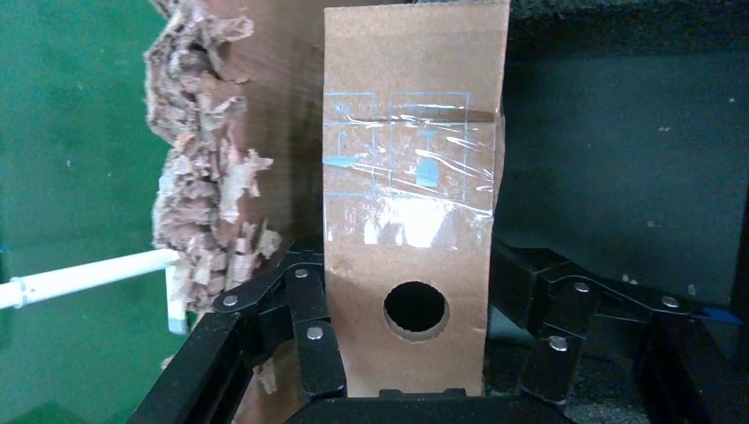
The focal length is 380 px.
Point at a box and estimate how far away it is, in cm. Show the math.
Location: (412, 176)
Edge pixels: (322, 196), (495, 199)
Apparent size = sqrt((495 - 322)^2 + (199 - 196)^2) = 173 px
True size ≈ 5.4 cm
Depth = focal length * true size / apparent size = 380 * 5.4 / 173 = 11.9 cm
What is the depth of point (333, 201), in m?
0.122
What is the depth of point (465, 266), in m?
0.117
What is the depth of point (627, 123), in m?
0.204
